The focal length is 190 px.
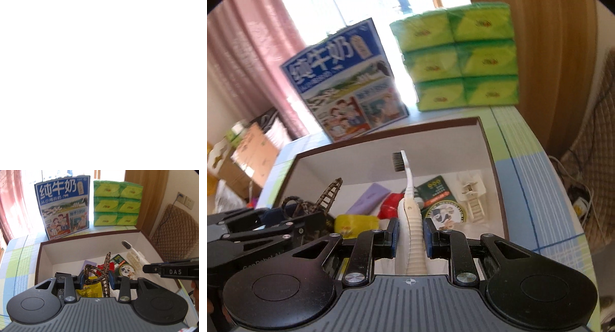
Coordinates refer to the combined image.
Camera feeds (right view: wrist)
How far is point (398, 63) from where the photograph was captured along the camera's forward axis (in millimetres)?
397

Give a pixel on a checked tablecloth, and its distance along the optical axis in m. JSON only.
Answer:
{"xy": [538, 184], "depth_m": 0.273}

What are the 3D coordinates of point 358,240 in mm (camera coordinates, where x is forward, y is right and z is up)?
(82, -24, -29)

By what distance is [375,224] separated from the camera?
11.98 inches

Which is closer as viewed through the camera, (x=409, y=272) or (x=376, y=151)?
(x=409, y=272)

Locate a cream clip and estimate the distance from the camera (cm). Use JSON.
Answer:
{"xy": [472, 199], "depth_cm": 25.7}

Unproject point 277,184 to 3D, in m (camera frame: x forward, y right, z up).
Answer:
(0.502, -0.424, -0.024)

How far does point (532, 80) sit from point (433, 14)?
1.266 feet

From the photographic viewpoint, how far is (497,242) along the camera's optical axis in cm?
7.9

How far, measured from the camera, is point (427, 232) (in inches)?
4.06

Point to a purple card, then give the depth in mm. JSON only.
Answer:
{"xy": [370, 197], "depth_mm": 348}

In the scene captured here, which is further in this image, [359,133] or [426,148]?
[359,133]

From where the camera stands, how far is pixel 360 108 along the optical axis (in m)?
0.437

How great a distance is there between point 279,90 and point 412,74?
1370 mm

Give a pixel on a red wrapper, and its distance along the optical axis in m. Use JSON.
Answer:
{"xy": [391, 208], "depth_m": 0.289}

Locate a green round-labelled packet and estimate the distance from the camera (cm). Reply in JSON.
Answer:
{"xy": [440, 199], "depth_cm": 31.3}

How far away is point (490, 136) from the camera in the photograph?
0.367 metres

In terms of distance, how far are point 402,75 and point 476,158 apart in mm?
280

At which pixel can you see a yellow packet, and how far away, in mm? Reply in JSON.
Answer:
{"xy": [356, 223], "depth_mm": 302}

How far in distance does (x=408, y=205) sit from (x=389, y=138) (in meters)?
0.168

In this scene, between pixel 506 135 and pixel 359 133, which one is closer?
pixel 506 135

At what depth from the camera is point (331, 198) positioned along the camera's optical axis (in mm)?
201

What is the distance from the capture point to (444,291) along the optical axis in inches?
2.00
